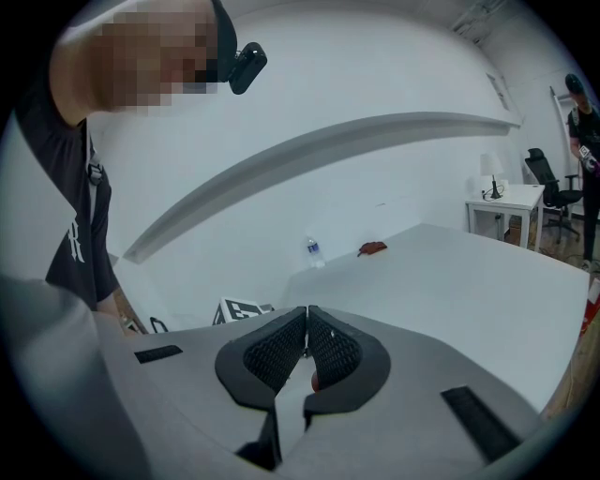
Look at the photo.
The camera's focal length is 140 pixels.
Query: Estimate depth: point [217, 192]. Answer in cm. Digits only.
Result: 77.1
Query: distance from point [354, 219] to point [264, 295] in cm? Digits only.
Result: 79.1
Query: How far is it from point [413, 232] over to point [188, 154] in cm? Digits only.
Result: 138.8
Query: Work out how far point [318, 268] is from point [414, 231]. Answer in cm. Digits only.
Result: 65.8
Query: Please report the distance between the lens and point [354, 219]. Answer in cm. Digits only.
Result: 81.1
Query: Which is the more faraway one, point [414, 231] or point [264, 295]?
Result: point [264, 295]
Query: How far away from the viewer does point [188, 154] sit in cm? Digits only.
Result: 59.3
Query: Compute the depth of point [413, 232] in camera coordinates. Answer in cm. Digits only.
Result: 73.6
